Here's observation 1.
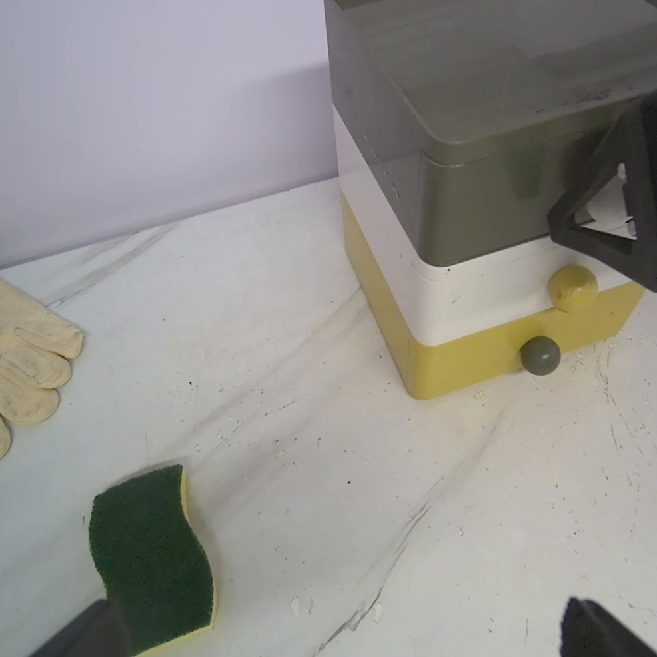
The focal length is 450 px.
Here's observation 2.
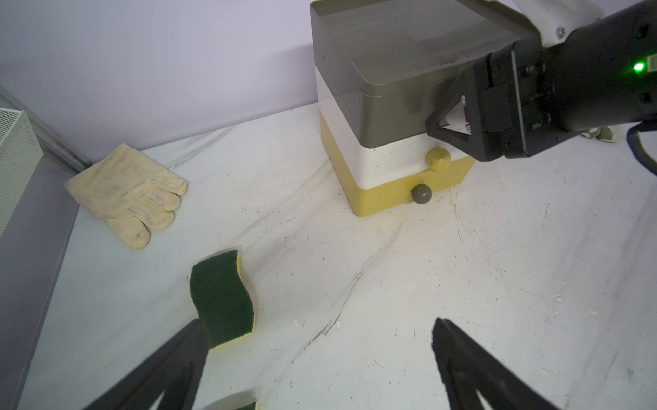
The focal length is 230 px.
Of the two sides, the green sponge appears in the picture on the left.
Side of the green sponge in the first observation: left.
